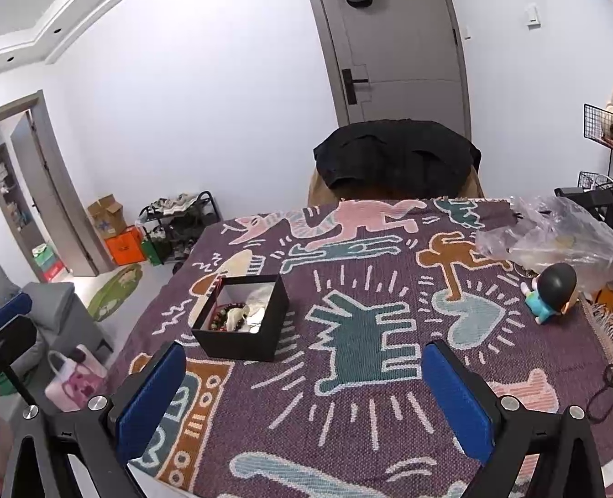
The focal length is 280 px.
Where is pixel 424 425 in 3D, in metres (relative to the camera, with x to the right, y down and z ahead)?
(0.123, 0.180, 0.231)

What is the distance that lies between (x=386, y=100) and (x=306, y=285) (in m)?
1.54

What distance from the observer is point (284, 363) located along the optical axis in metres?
0.34

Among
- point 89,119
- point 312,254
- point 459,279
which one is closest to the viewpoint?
point 459,279

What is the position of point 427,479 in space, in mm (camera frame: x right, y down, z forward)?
(116, 214, 179)

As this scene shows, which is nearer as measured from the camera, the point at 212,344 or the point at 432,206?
the point at 212,344

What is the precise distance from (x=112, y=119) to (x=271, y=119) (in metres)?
1.38

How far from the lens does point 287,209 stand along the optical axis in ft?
6.77

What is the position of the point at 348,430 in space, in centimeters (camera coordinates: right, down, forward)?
(4.4, 18.9, 24.7)

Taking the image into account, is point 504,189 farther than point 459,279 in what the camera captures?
Yes

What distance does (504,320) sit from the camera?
308 mm

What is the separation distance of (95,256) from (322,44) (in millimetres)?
2791

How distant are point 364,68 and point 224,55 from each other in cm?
89.3

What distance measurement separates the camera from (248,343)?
13.04 inches

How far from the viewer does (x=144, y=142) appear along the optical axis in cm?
184.6

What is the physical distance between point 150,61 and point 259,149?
1.12m

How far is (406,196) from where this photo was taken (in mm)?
762

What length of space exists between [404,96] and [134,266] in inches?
104.64

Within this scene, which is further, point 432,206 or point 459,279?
point 432,206

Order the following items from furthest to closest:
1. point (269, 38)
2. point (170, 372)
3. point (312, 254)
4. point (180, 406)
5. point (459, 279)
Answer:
point (269, 38) > point (312, 254) > point (459, 279) > point (180, 406) > point (170, 372)

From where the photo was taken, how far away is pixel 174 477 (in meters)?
0.21

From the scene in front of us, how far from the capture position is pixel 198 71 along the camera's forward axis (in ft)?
5.04

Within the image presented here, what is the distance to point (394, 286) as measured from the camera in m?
0.42
